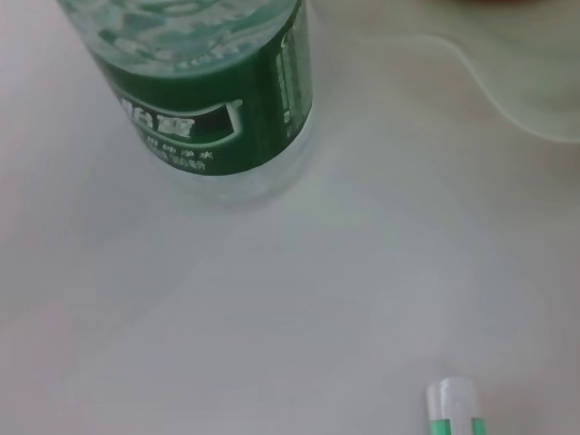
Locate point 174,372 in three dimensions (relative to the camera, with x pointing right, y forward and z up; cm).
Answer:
(-3.6, 20.6, -4.9)

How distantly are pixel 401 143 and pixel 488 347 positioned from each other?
0.250 ft

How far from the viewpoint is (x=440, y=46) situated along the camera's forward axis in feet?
0.794

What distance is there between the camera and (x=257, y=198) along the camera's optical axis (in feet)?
0.742

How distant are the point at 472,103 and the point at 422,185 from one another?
3.8 centimetres

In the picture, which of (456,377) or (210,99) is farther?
(456,377)

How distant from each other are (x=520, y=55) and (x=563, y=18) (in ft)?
0.075

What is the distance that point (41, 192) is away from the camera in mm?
233

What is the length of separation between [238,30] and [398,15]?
0.120 metres

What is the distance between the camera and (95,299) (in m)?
0.217

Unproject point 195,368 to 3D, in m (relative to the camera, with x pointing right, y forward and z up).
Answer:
(-0.030, 0.206, -0.048)

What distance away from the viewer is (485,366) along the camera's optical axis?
0.656ft

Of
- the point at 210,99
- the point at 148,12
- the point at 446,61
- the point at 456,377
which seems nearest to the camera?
the point at 148,12

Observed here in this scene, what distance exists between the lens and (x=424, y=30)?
0.244m

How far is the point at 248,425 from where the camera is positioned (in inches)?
7.83

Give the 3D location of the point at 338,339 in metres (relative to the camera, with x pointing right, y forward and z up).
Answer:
(0.015, 0.206, -0.039)

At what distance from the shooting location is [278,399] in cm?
20.1

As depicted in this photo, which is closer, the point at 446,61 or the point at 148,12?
the point at 148,12

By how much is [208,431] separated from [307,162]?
9.5cm

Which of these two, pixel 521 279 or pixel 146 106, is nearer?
pixel 146 106

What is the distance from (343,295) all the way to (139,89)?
9.4 cm

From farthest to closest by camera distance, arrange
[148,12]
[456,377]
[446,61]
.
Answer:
1. [446,61]
2. [456,377]
3. [148,12]

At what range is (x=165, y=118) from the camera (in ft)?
0.555
